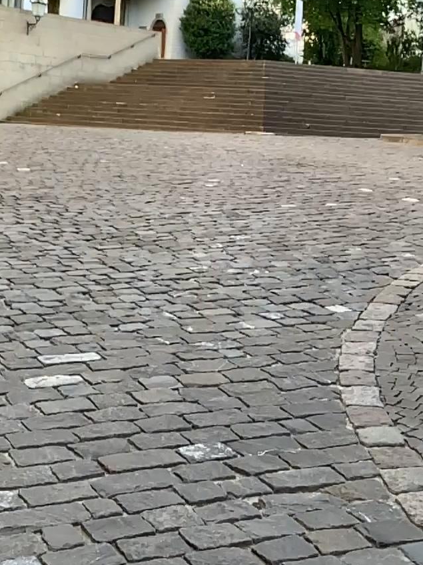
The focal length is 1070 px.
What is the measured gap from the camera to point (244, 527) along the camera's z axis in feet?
10.2

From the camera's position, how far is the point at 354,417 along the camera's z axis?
13.4 ft

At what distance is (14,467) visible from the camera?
3.39 metres

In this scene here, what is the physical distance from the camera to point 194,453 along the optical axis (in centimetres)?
365

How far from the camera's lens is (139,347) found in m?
4.79
